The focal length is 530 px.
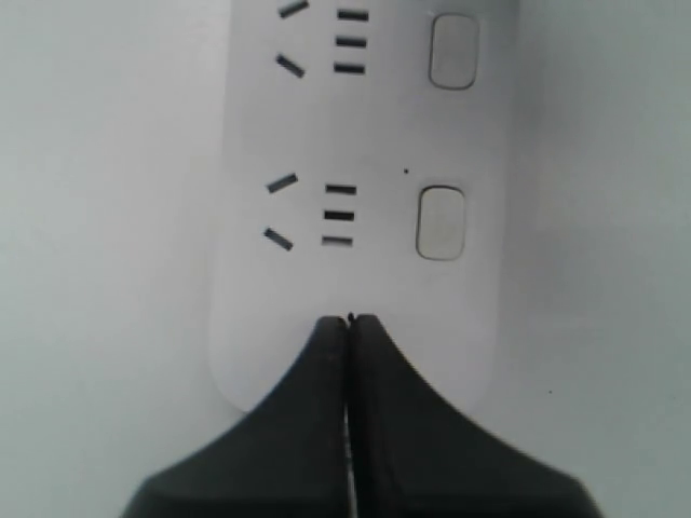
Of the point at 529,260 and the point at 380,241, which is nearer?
the point at 380,241

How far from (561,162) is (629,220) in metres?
0.026

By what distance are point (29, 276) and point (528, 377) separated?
0.144 m

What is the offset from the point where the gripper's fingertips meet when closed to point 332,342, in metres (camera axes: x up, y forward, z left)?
(0.011, -0.018, 0.004)

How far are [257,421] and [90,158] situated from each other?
10.9cm

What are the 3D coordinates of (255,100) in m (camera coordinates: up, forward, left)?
(0.034, 0.134, 0.022)

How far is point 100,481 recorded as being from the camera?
5.88 inches

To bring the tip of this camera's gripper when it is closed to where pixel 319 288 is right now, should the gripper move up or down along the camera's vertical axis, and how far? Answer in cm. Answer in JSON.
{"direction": "up", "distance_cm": 1.9}

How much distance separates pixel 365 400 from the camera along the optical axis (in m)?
0.084

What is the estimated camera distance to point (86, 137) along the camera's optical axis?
151 millimetres

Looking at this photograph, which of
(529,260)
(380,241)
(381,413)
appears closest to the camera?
(381,413)

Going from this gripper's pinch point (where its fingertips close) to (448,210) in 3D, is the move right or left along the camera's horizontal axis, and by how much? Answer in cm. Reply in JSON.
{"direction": "right", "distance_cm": 2.5}

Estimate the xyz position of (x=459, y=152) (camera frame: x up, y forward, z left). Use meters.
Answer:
(0.021, 0.134, -0.029)

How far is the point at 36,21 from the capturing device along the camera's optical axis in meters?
0.152

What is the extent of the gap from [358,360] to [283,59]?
8.0 centimetres

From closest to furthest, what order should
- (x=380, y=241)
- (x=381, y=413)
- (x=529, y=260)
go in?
(x=381, y=413)
(x=380, y=241)
(x=529, y=260)

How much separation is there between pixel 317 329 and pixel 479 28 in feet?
0.287

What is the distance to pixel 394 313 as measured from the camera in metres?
0.130

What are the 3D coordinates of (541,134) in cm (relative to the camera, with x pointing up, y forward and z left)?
(2.9, 15.4, -5.7)

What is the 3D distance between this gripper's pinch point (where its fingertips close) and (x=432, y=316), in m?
0.026

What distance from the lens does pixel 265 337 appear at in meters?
0.131

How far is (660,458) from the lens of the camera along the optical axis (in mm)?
155

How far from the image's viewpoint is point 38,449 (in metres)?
0.149

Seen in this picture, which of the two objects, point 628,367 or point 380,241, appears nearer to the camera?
point 380,241

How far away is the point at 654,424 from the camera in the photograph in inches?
6.12

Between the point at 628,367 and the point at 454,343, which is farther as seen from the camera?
the point at 628,367

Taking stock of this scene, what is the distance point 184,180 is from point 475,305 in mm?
87
